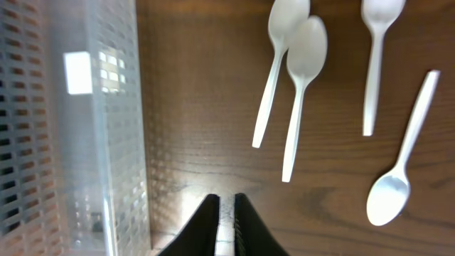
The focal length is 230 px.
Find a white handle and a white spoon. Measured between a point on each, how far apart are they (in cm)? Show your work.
White handle: pixel (271, 86), depth ≈ 24.4 cm
White spoon: pixel (391, 188), depth ≈ 24.1 cm
Difference in the image plane ≈ 16.7 cm
Depth difference = 24.4 - 24.1 = 0.3 cm
Straight-line distance = √(difference in the image plane² + depth difference²) = √(16.7² + 0.3²) = 16.7 cm
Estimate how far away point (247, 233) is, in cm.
6.1
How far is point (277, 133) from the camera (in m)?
0.249
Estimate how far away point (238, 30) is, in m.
0.242
